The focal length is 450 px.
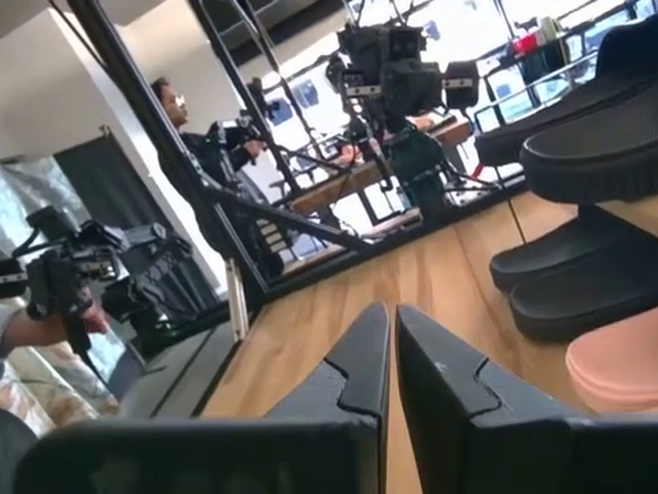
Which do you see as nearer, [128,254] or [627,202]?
[627,202]

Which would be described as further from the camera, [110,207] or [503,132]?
[110,207]

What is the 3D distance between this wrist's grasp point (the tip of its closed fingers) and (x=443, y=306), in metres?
0.420

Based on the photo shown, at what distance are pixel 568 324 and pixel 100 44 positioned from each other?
0.762 m

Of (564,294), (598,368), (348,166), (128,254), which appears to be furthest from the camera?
(348,166)

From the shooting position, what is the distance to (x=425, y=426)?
79 mm

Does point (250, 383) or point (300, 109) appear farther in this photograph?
point (300, 109)

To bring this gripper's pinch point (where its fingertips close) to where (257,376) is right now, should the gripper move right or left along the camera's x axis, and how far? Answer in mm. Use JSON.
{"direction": "left", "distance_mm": 112}

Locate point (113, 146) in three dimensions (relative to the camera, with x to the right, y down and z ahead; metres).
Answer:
(-1.710, -0.801, 3.655)

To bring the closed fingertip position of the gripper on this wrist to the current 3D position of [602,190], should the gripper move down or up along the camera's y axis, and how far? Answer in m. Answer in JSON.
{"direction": "up", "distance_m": 0.047}

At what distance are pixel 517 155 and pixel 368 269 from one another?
1.542ft

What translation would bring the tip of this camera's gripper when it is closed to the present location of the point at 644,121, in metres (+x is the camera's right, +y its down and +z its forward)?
(0.148, -0.084, 0.114)

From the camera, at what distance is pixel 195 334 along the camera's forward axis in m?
0.912

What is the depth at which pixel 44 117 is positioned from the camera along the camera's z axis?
3.769 metres

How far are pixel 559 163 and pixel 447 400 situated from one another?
0.194m

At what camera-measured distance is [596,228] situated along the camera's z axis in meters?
0.439

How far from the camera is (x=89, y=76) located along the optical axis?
12.089 ft

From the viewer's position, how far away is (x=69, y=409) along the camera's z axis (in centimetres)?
283.3

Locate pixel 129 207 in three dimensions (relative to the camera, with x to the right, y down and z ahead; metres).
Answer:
(-1.596, -0.314, 3.694)

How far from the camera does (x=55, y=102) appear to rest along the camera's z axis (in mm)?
3740

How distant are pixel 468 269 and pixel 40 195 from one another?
3796 mm

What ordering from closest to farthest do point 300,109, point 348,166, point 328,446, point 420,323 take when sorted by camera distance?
point 328,446, point 420,323, point 348,166, point 300,109

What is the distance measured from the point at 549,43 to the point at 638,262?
3879 mm

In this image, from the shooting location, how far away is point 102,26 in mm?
710

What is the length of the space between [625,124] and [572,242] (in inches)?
9.57

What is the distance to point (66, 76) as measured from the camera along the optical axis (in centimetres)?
369.7

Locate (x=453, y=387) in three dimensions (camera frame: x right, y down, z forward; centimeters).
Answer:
(1.9, 2.1, 6.5)
